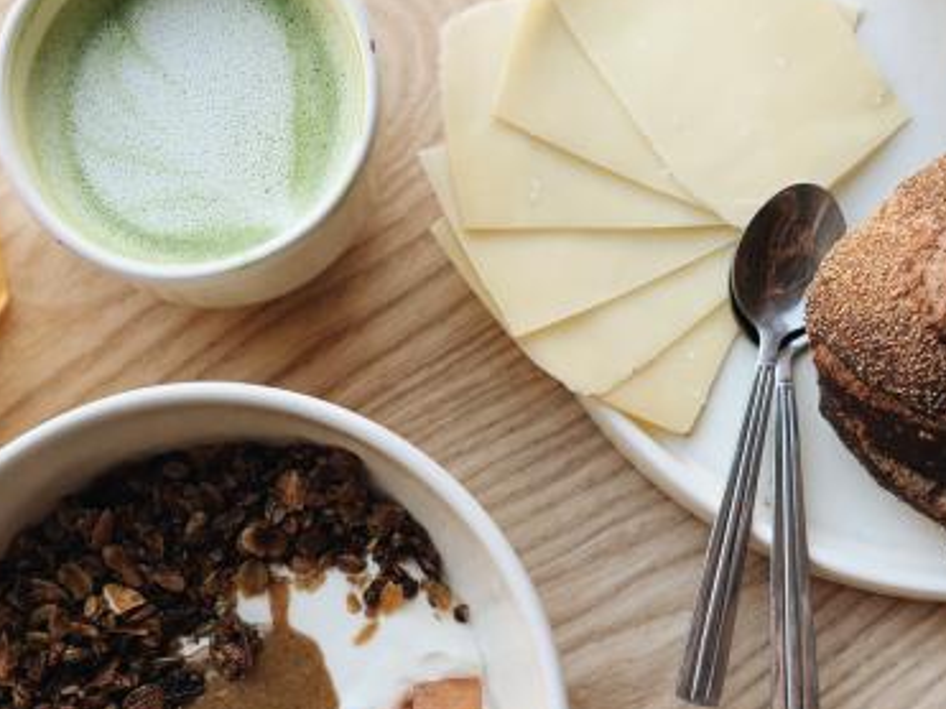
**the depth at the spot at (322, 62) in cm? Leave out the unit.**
48.2

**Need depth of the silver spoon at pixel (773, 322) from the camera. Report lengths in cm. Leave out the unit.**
49.3

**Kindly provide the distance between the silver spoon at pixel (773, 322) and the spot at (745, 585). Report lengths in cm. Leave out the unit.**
6.3

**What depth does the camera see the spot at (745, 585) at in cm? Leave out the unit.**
50.0

